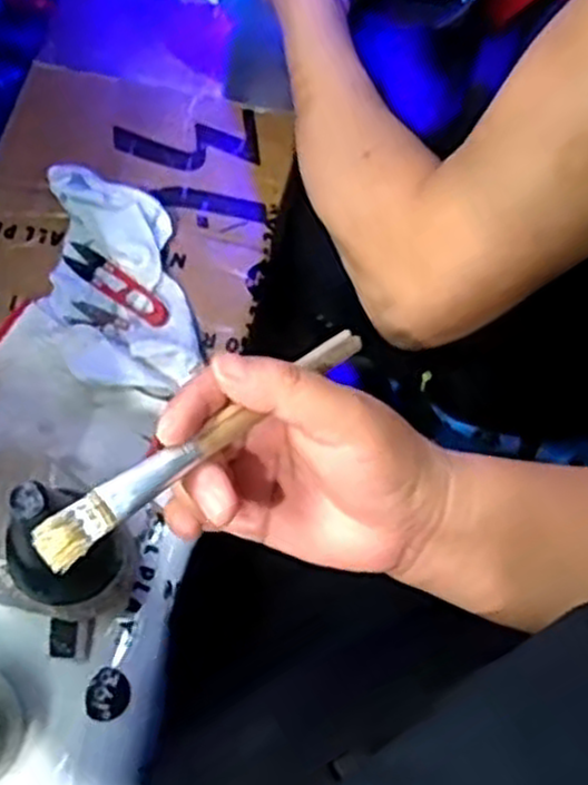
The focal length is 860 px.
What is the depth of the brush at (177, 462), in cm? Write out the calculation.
Edges: (39, 557), (344, 331)
Actual span across the line of sight: about 13.9 cm
Apparent span = sqrt((344 - 39)^2 + (557 - 331)^2) = 380 px
Distance from the camera = focal length * actual span / apparent span = 860 * 13.9 / 380 = 31.5 cm
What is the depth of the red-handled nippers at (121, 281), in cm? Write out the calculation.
Edges: (71, 246), (168, 320)
Actual span across the line of sight: about 9.2 cm
Apparent span = sqrt((168 - 71)^2 + (320 - 246)^2) = 122 px
Distance from the camera = focal length * actual span / apparent span = 860 * 9.2 / 122 = 64.9 cm
